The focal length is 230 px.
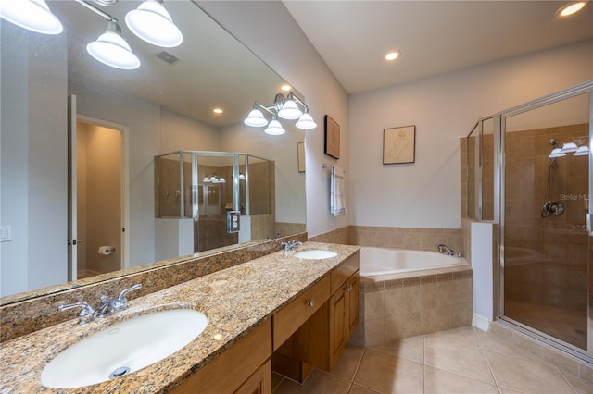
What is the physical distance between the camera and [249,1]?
149 centimetres

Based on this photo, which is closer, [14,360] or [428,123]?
[14,360]

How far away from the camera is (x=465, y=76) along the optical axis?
8.84 feet

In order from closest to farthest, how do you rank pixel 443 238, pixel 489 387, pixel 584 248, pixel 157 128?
pixel 157 128
pixel 489 387
pixel 584 248
pixel 443 238

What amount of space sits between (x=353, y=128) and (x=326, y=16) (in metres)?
1.55

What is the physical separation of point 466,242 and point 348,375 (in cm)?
182

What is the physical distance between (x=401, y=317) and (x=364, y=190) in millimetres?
1665

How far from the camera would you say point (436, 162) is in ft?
9.25

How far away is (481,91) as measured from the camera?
2627 millimetres

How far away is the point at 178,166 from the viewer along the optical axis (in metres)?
1.15

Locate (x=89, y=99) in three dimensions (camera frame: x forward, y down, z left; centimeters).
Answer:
(82, -35, 74)

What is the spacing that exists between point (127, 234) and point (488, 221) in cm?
285

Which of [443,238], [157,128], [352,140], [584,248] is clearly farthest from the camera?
[352,140]

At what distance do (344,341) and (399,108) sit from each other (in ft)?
9.12

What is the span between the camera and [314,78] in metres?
2.33

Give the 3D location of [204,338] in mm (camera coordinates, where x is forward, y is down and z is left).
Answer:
(626, 385, 251)

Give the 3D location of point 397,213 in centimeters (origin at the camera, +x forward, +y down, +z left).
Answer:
(301, 21, -133)

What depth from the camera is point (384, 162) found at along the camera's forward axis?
306 centimetres

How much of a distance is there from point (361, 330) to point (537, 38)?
3158mm

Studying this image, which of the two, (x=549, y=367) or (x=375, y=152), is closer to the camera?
(x=549, y=367)

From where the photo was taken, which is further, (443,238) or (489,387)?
(443,238)

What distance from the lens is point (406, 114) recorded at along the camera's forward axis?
2.97 m

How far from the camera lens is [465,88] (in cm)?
270
